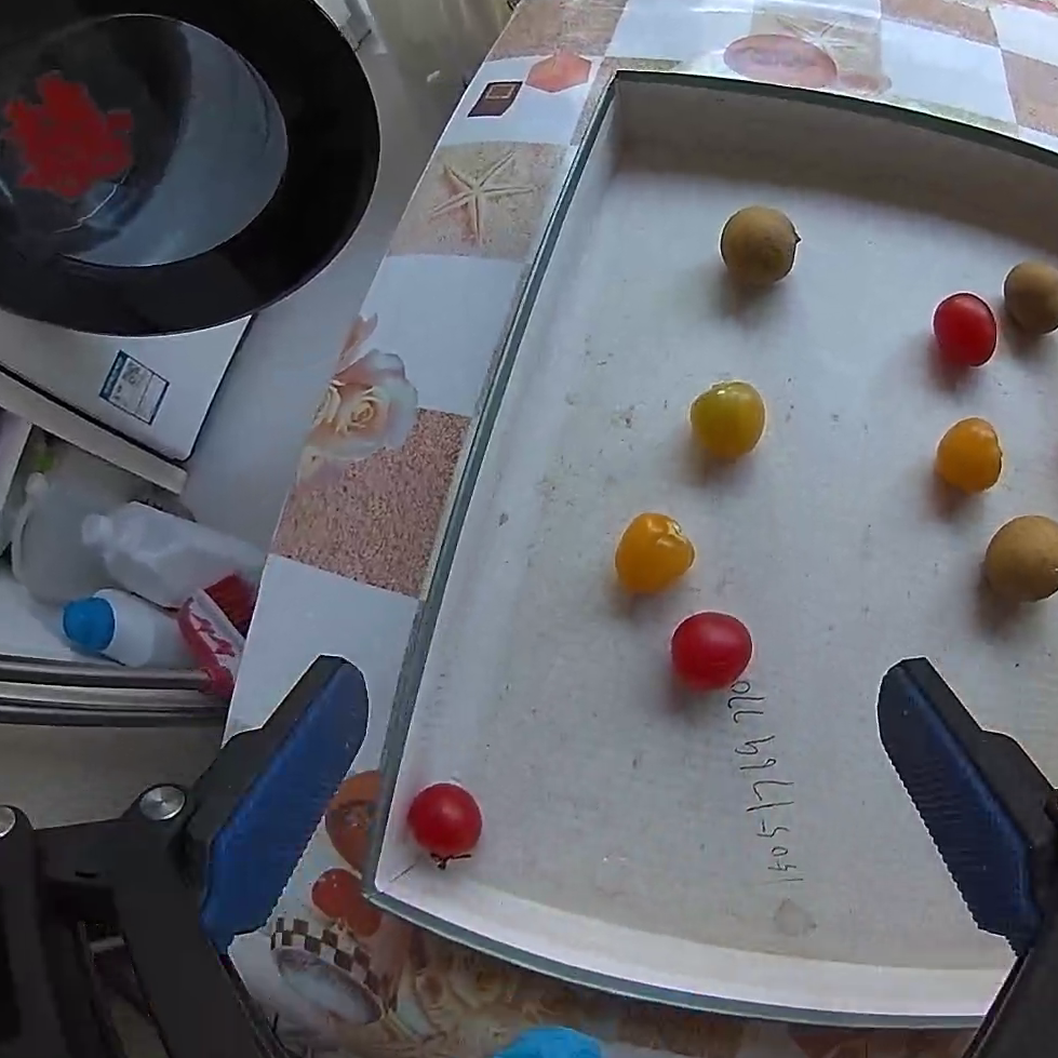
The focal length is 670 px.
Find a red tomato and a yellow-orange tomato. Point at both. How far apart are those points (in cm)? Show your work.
Red tomato: at (708, 646), depth ≈ 17.1 cm
Yellow-orange tomato: at (654, 554), depth ≈ 18.3 cm
Gap across the image ≈ 2.7 cm
Depth gap = 18.3 − 17.1 = 1.2 cm
Straight-line distance = √(gap across the image² + depth gap²) = √(2.7² + 1.2²) = 3.0 cm
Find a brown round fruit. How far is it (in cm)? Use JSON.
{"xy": [1026, 564], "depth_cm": 16.4}
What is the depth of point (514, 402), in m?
0.203
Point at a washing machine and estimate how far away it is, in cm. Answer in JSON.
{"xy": [173, 115], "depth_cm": 60.4}
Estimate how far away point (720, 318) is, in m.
0.220
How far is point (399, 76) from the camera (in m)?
1.068
